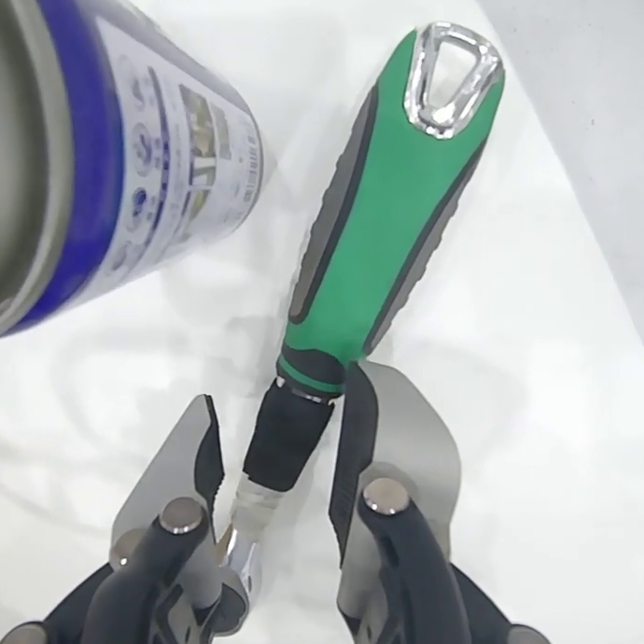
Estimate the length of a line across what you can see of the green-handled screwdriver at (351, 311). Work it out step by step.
True size ≈ 2.7 cm
Endpoints: (295, 285), (387, 329)
Apparent size = √((387 − 295)² + (329 − 285)²) = 102 px
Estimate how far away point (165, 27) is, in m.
0.109
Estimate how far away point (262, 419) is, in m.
0.139
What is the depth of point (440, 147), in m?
0.096
